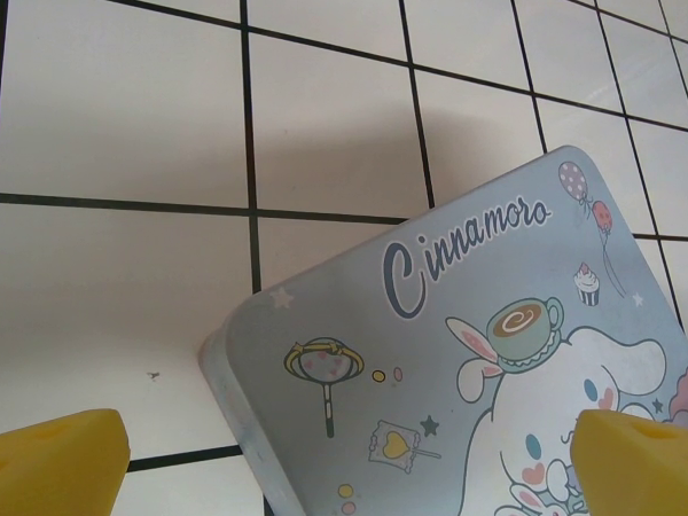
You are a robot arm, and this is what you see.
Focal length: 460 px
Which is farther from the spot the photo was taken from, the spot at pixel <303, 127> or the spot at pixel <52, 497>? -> The spot at pixel <303, 127> sits farther back.
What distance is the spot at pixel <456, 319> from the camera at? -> It's roughly 143 mm from the lens.
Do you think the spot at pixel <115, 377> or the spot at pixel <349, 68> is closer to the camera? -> The nearer one is the spot at pixel <115, 377>.
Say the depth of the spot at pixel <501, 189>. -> Estimated at 166 mm.
